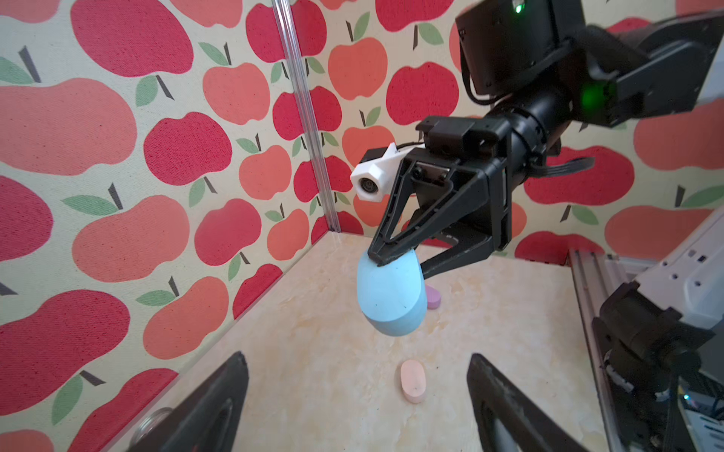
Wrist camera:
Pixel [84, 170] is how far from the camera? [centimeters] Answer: 43.2 cm
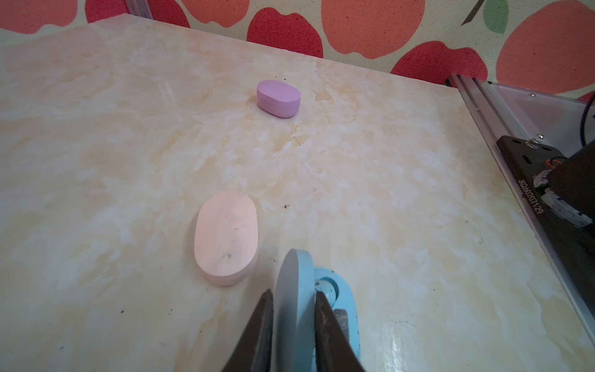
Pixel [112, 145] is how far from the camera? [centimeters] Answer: 20.9 cm
